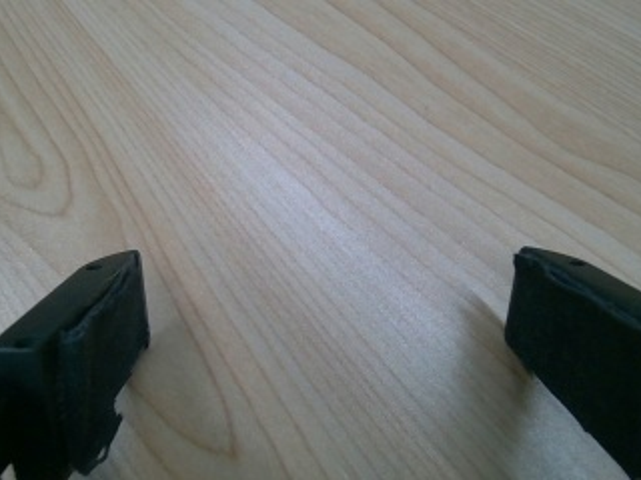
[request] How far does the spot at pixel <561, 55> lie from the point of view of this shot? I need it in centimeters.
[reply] approximately 15.6 cm
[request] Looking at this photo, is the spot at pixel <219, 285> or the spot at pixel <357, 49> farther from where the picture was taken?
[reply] the spot at pixel <357, 49>
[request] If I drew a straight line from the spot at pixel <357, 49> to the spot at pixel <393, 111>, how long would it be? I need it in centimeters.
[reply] approximately 3.0 cm
